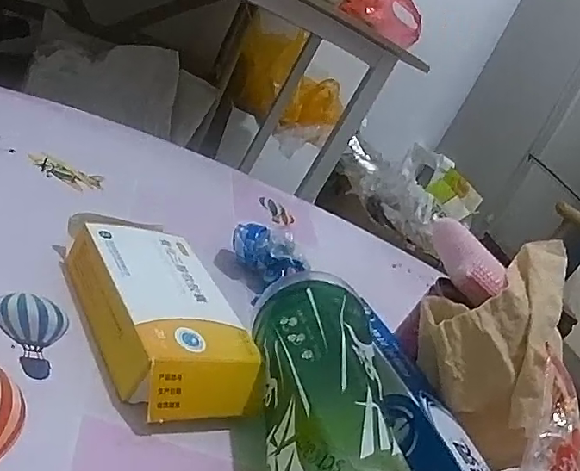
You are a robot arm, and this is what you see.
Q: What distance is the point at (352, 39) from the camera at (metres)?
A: 0.876
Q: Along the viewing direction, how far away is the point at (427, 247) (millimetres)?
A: 1680
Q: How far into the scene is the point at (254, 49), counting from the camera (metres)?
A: 1.769
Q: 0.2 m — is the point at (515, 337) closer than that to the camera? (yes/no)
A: no
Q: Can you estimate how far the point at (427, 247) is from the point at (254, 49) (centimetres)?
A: 85.9
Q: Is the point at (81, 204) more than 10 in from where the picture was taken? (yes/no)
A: yes
